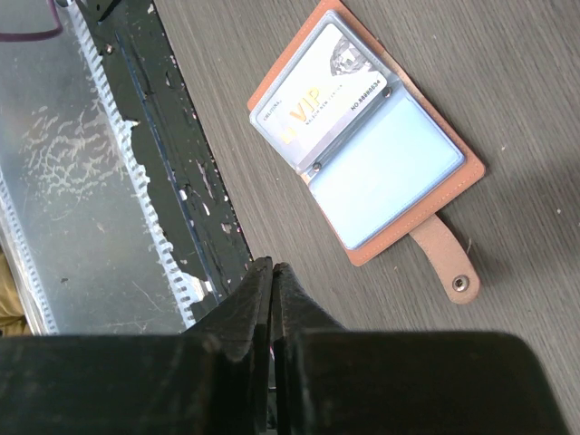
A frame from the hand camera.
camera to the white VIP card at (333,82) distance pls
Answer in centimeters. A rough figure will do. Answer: 26 centimeters
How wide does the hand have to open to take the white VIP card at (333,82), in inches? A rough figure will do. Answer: 2 inches
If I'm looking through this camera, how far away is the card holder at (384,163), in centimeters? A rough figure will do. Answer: 25 centimeters
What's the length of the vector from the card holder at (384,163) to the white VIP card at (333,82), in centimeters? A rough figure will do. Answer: 6 centimeters
